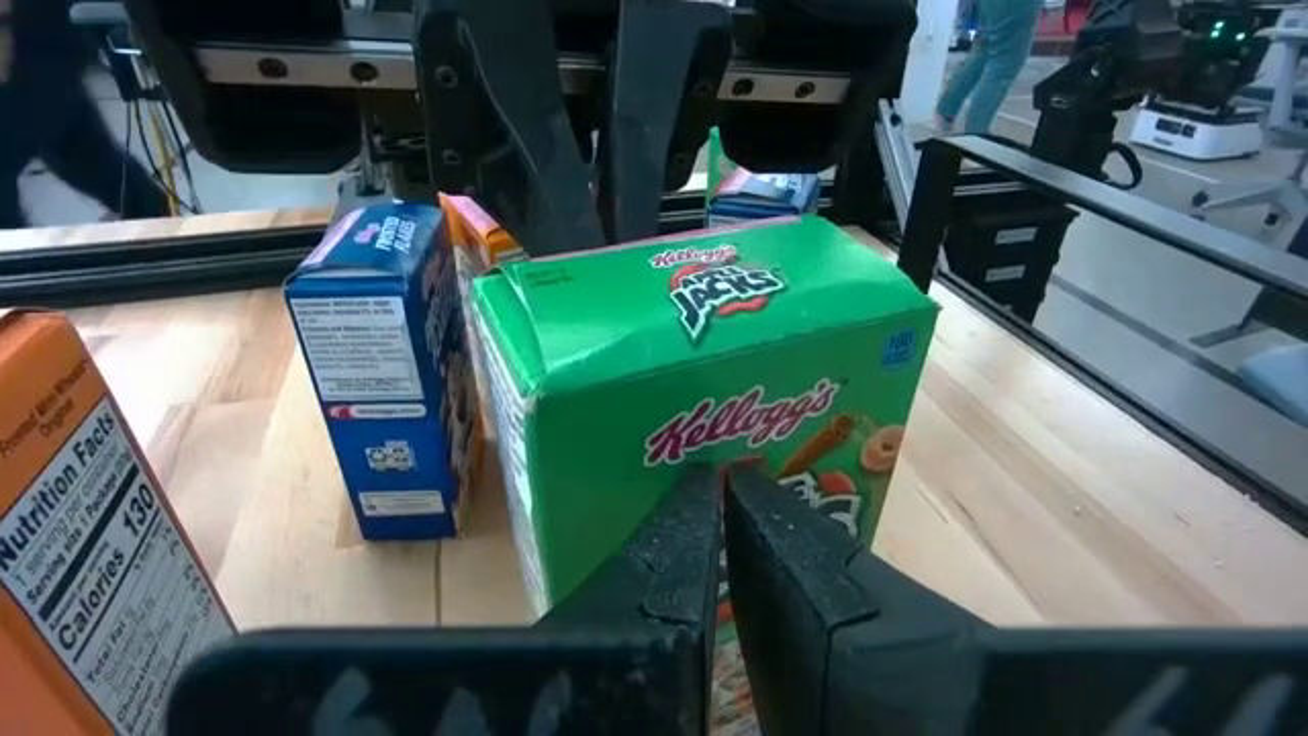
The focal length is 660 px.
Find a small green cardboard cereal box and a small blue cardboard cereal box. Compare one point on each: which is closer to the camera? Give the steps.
Small green cardboard cereal box: pixel (720, 346), depth ~ 9.6 cm
Small blue cardboard cereal box: pixel (370, 287), depth ~ 21.6 cm
Comparison: 9.6 < 21.6
Closer: small green cardboard cereal box
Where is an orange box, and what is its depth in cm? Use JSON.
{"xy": [111, 610], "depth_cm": 11.0}
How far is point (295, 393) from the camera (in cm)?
36.8
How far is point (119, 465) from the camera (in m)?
0.12
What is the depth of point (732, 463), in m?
0.10
